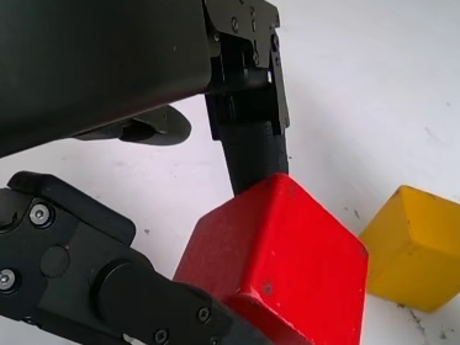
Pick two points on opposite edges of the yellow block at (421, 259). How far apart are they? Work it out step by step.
Physical size ≈ 6.3 cm
Edges: (405, 306), (443, 198)
Size in pixels = √((443 − 405)² + (306 − 198)²) = 114 px
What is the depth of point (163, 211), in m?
0.268
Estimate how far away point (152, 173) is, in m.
0.280
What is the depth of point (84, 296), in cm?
8.9
